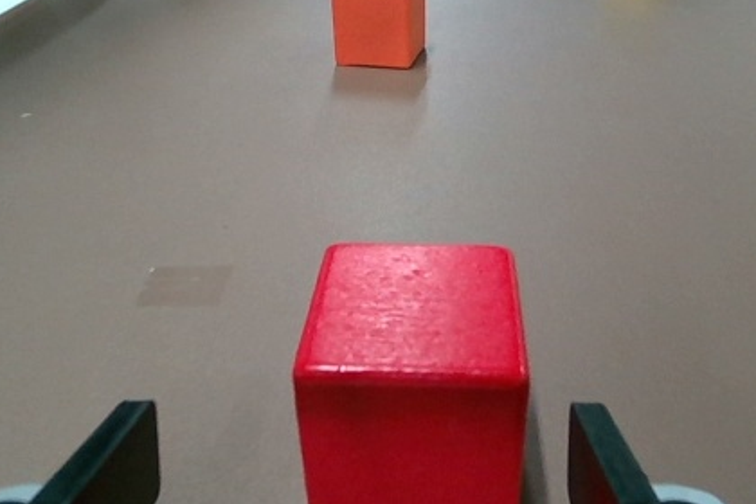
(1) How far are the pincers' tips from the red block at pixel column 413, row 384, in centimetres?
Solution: 3.0 cm
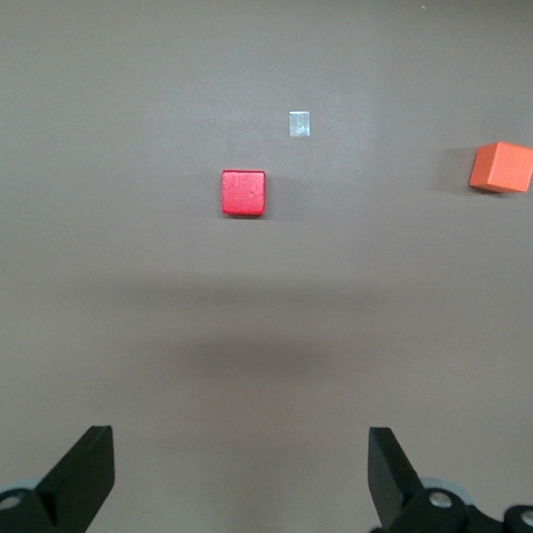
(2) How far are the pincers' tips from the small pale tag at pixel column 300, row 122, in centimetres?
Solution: 43.6 cm
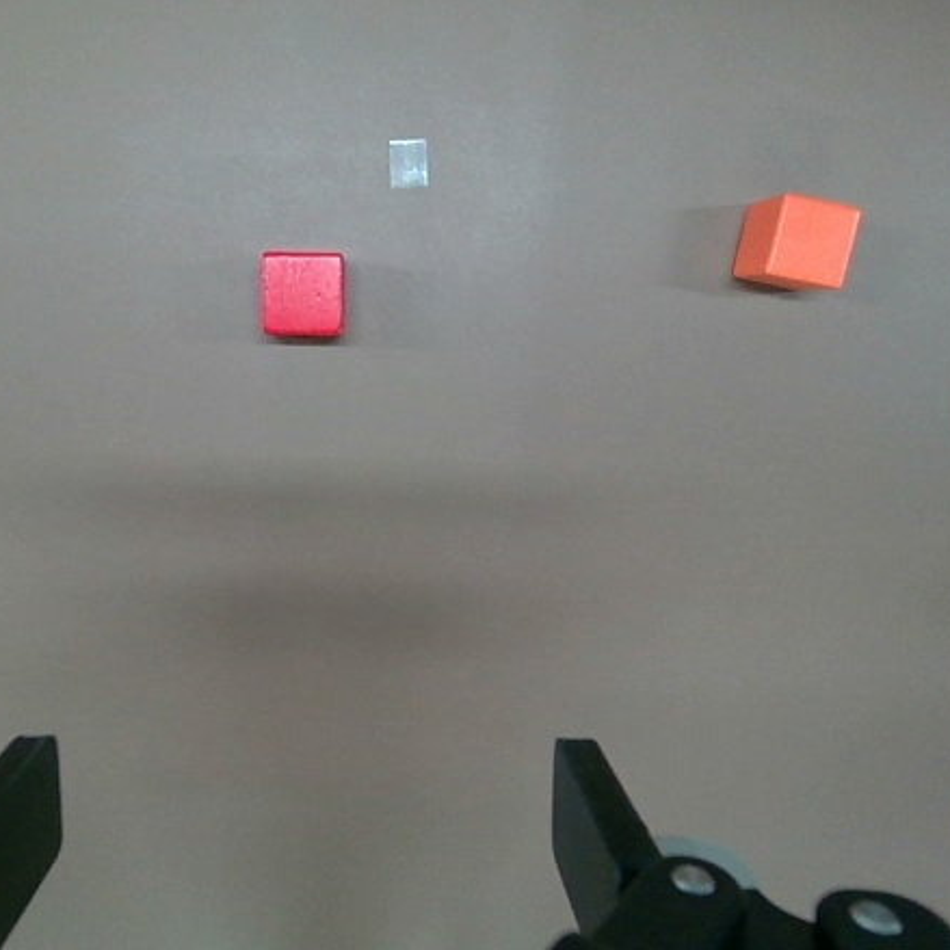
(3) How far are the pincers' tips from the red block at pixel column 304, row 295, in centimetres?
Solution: 36.6 cm
